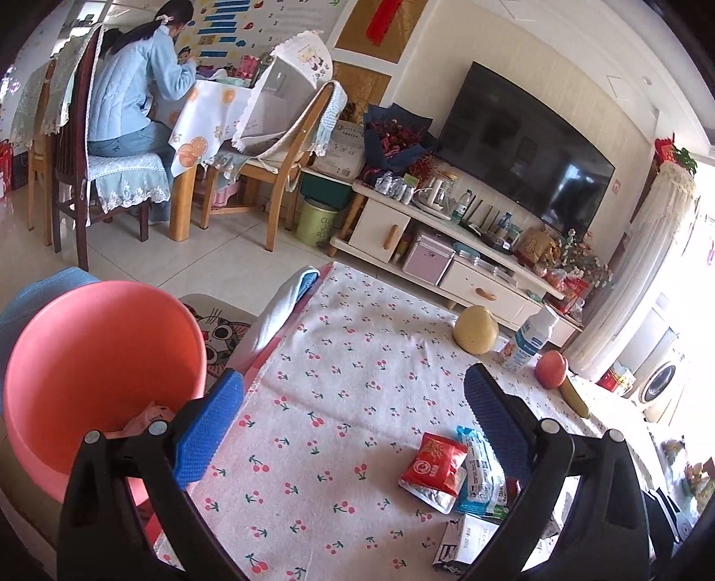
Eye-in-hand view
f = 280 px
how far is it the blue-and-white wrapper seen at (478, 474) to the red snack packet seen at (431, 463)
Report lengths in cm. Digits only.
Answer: 6.7
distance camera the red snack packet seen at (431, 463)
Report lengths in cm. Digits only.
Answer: 21.0
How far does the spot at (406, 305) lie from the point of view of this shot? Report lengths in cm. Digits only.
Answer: 49.8
